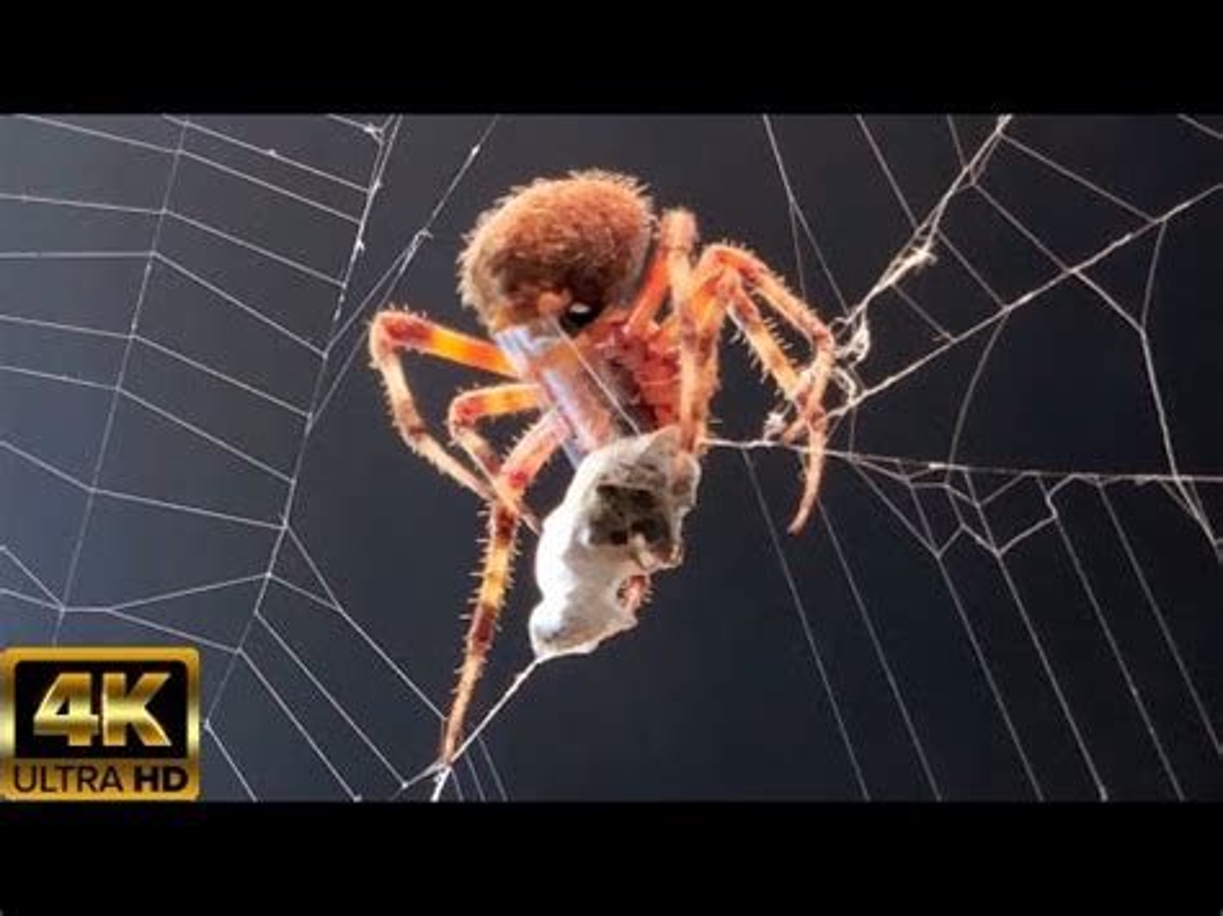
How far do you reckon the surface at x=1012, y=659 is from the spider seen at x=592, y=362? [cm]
about 3.8 cm
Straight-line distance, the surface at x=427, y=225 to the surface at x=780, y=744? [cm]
about 4.1 cm
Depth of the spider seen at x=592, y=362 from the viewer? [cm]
about 14.3 cm
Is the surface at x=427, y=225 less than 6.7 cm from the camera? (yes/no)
no
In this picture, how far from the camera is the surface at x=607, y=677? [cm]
about 16.3 cm
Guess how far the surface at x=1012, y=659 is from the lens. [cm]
about 16.1 cm
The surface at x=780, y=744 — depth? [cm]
about 16.2 cm
